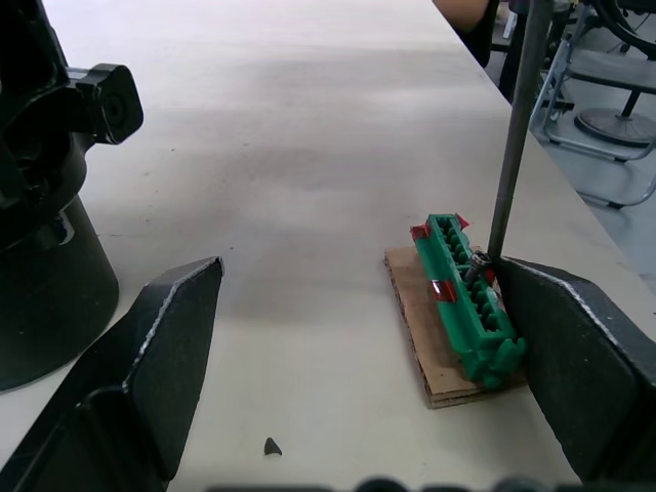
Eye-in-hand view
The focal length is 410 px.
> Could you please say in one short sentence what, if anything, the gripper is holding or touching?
The gripper's jaws are wide open and not gripping anything, though the right one looks close to or touching the green plastic piece.
> Estimate the camera's range to point (x=398, y=452).
0.083 m
> Depth to the small green-and-brown block near (x=464, y=302), please.
0.094 m
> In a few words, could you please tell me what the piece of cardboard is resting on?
On the pale tabletop
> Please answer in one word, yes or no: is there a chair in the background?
Yes
> What distance separates point (x=258, y=333) from the camera?
0.103 m
